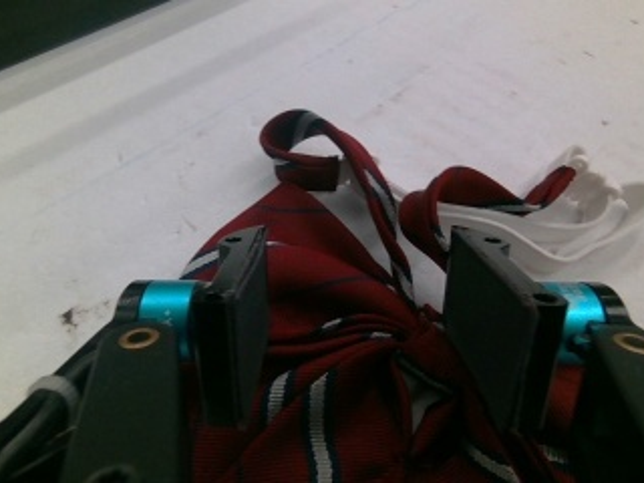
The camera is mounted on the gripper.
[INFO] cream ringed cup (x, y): not visible
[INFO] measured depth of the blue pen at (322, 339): no blue pen in view
[INFO] can see the red striped cloth: yes
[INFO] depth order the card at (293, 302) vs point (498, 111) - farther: not visible
